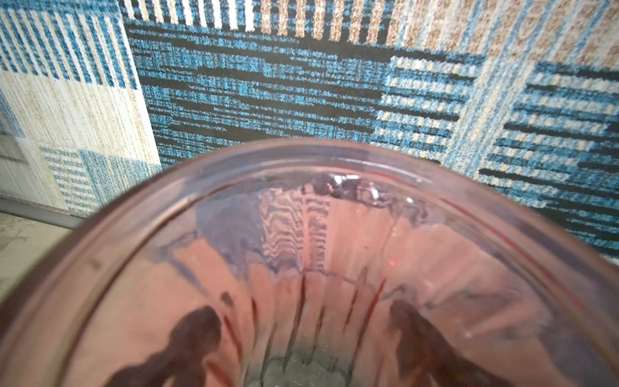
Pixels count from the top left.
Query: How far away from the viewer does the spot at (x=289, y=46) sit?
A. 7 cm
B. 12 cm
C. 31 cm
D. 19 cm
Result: D
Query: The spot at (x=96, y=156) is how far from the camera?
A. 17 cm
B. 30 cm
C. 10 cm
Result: B
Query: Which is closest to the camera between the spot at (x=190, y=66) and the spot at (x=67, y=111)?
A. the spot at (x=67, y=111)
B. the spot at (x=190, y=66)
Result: B
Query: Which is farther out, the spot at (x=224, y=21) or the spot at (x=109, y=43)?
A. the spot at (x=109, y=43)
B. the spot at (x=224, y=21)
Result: A
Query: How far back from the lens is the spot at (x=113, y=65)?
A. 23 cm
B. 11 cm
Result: A
